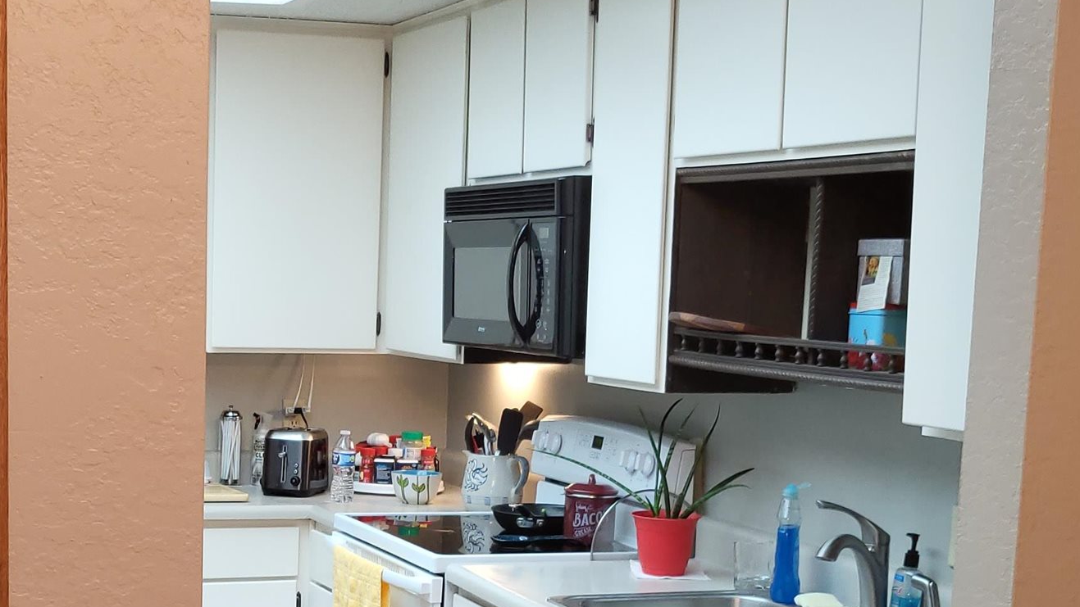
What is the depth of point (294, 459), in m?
5.277
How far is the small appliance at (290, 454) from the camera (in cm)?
534.8
